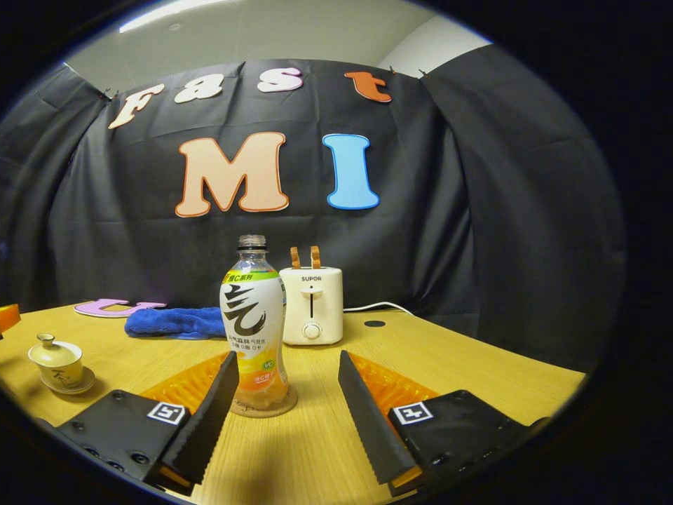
Q1. Which is at less depth: the spot at pixel x=200, y=176 or the blue towel at x=172, y=322?
A1. The blue towel at x=172, y=322.

Q2. What distance separates the round coaster at x=265, y=409 from the camera, in centimeters? Roughly is fine.
A2. Approximately 17 cm.

Q3. Tell me how far into the scene the spot at pixel x=179, y=191 sits, measured from the camera. Use centimeters. Roughly is fine.
A3. Approximately 60 cm.

Q4. please estimate depth for the white toaster at x=310, y=305
Use centimeters. Roughly is fine.
A4. Approximately 39 cm.

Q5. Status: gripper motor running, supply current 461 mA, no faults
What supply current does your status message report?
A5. 461 mA

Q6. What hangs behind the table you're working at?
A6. A black curtain with letters on it

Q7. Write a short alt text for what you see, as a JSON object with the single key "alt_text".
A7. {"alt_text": "A robot gripper's open jaws in front of a drink bottle on a table, with a cream toaster, a blue cloth and a small lidded cup nearby"}

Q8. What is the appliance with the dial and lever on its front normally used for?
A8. Toasting bread

